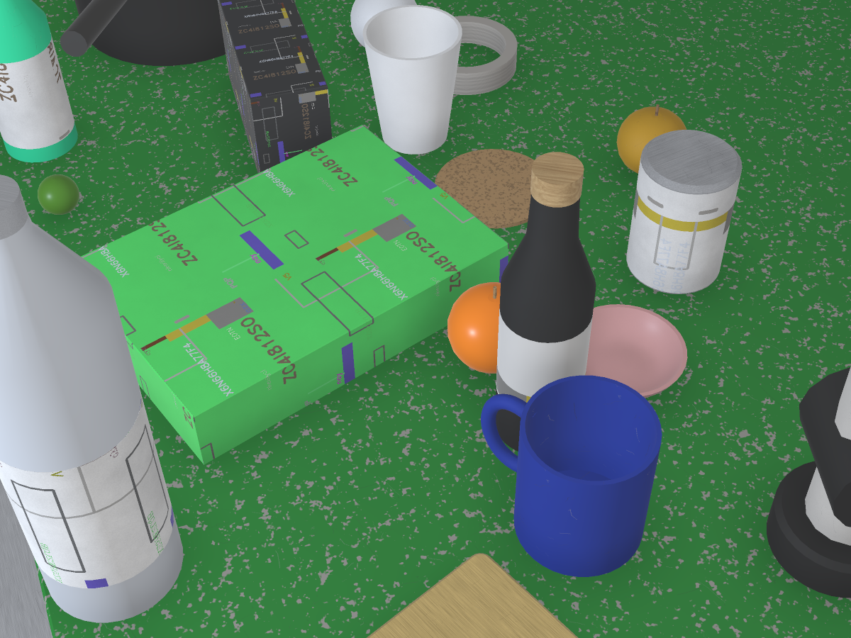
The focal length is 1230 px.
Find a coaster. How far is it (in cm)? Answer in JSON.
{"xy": [490, 185], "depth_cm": 105.4}
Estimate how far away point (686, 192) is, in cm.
88.7
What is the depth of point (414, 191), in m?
0.974
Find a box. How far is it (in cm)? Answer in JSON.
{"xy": [291, 286], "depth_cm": 90.2}
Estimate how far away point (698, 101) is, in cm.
114.1
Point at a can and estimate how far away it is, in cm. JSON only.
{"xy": [682, 210], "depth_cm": 89.9}
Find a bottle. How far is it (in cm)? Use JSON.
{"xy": [544, 292], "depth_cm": 75.0}
